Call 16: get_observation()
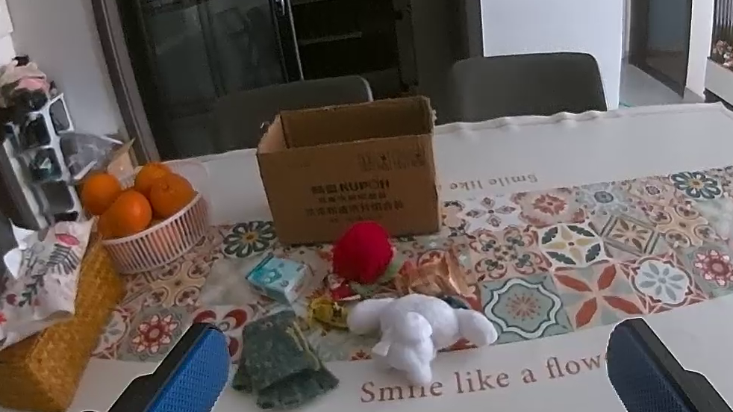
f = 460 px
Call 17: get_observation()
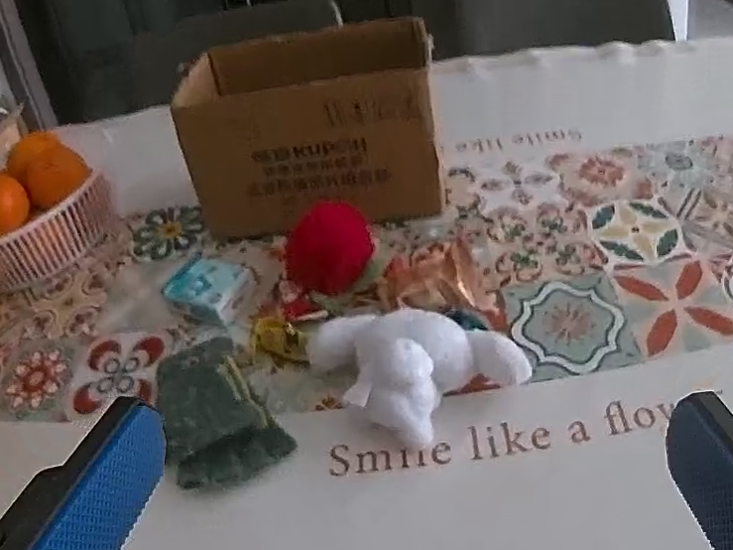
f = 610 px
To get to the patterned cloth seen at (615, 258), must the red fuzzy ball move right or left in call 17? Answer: right
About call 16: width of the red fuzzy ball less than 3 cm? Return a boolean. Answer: false
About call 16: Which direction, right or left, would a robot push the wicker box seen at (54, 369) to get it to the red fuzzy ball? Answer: right
